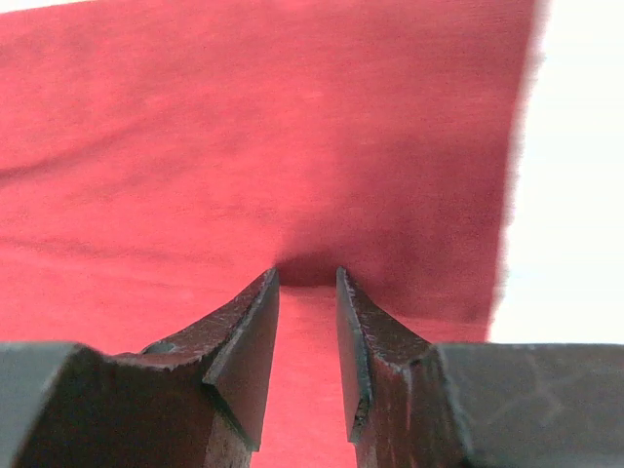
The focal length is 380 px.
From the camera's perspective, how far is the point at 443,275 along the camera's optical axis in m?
0.141

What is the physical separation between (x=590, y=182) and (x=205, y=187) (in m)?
0.130

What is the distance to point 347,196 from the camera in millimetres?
134

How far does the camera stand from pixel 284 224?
145 millimetres

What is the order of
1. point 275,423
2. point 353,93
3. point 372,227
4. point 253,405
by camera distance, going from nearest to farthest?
point 253,405, point 353,93, point 372,227, point 275,423

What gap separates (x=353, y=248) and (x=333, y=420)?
0.100 meters

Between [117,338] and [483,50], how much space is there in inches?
8.18

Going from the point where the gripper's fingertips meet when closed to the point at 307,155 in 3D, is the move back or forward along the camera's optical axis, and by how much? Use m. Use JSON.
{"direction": "back", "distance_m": 0.019}

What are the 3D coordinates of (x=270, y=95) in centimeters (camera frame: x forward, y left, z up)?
(12.2, 1.6, 4.4)

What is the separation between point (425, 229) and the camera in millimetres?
134

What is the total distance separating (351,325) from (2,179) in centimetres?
17.0

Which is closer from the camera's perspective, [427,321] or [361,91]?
[361,91]

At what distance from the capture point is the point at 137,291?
0.589ft

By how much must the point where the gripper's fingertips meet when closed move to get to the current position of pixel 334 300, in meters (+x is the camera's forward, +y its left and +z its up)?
(0.007, -0.011, -0.009)

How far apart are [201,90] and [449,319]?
0.123 meters

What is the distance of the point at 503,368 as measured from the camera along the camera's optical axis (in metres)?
0.033

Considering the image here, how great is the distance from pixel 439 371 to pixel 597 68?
11.2cm

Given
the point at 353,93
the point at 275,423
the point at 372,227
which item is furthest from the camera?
the point at 275,423

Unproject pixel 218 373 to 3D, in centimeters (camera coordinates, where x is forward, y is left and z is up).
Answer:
(6.5, 1.7, -2.4)

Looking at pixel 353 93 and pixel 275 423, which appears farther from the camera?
pixel 275 423

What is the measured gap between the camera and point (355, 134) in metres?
0.124

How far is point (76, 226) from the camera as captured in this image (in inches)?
6.63

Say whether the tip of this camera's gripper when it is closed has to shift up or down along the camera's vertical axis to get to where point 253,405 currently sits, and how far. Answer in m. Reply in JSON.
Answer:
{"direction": "down", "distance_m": 0.025}

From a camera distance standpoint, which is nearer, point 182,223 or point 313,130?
point 313,130

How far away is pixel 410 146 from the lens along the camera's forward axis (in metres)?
0.122

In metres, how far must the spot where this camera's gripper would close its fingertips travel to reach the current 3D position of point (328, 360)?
0.046

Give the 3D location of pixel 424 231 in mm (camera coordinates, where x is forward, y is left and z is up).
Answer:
(134, -37, 0)
